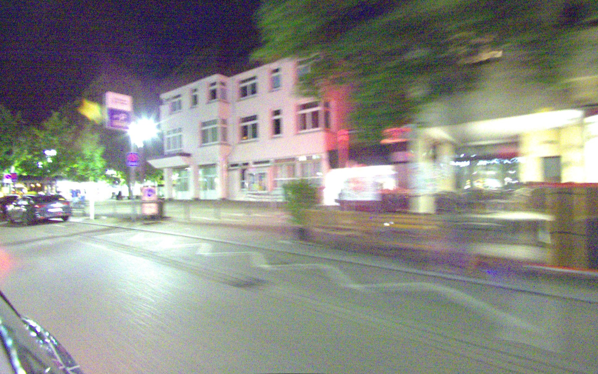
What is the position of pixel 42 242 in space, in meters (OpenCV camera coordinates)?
(-8.03, 1.75, 9.90)

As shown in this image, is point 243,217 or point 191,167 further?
point 191,167

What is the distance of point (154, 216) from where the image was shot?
1565 cm

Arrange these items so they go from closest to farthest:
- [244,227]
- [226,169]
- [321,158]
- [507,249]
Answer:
[507,249], [244,227], [321,158], [226,169]

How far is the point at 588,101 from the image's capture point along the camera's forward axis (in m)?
7.95

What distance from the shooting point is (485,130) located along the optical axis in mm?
11241

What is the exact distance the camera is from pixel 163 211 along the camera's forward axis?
15889mm

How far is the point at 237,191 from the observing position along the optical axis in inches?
1106

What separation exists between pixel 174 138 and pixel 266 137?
39.5 ft

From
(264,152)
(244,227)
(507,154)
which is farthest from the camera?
(264,152)

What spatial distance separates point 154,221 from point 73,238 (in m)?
4.30

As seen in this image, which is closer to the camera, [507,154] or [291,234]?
[291,234]

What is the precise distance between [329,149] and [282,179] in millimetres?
4923

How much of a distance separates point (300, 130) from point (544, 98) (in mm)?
17385

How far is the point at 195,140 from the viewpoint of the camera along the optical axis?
29.7 metres

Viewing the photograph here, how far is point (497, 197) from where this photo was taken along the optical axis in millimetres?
9985

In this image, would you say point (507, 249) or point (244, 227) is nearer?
point (507, 249)

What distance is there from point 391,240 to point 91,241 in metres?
9.31

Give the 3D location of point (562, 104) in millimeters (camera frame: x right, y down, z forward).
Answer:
(7107, -2102, 8254)

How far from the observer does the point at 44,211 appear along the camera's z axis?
1484 cm

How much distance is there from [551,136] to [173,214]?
1884 cm

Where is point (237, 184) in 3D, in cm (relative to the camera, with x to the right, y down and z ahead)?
(-512, -10, 2809)

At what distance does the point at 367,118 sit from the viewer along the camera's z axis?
24.4 feet
